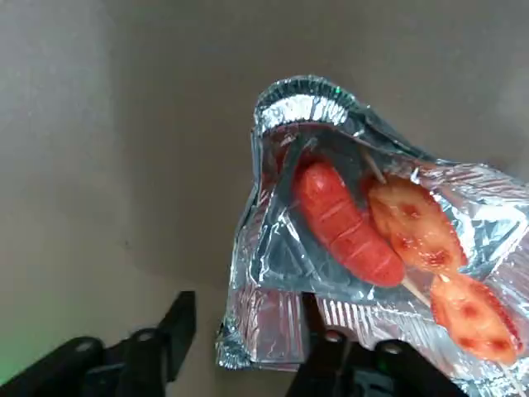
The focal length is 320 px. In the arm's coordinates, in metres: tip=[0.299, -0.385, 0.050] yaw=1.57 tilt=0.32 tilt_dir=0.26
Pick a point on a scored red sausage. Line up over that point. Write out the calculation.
Scored red sausage: at (333, 217)
Going straight down, the gripper lands at: (248, 289)
Error right in the picture: about 0.049 m
Error up in the picture: about 0.029 m
Picture right, in the arm's axes = (cos(yaw), sin(yaw)) = (cos(1.57), sin(1.57)) = (0.001, 1.000)
Picture up, in the arm's axes = (-sin(yaw), cos(yaw)) = (-1.000, 0.001)
Move = error right * picture right + error up * picture up = 0.049 * (0.001, 1.000) + 0.029 * (-1.000, 0.001) = (-0.029, 0.049) m
Target = tip + move = (0.299, -0.385) + (-0.029, 0.049) = (0.270, -0.336) m
Length of the move = sqrt((-0.029)^2 + 0.049^2) = 0.057 m
Lined up before the move (within 0.02 m)? 0.057 >= 0.02, so no
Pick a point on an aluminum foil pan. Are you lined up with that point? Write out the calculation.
Aluminum foil pan: at (303, 113)
Going straight down, the gripper lands at: (248, 289)
Error right in the picture: about 0.026 m
Error up in the picture: about 0.089 m
Picture right, in the arm's axes = (cos(yaw), sin(yaw)) = (cos(1.57), sin(1.57)) = (0.001, 1.000)
Picture up, in the arm's axes = (-sin(yaw), cos(yaw)) = (-1.000, 0.001)
Move = error right * picture right + error up * picture up = 0.026 * (0.001, 1.000) + 0.089 * (-1.000, 0.001) = (-0.089, 0.026) m
Target = tip + move = (0.299, -0.385) + (-0.089, 0.026) = (0.210, -0.359) m
Length of the move = sqrt((-0.089)^2 + 0.026^2) = 0.093 m
Lined up (within 0.02 m)? 0.093 >= 0.02, so no
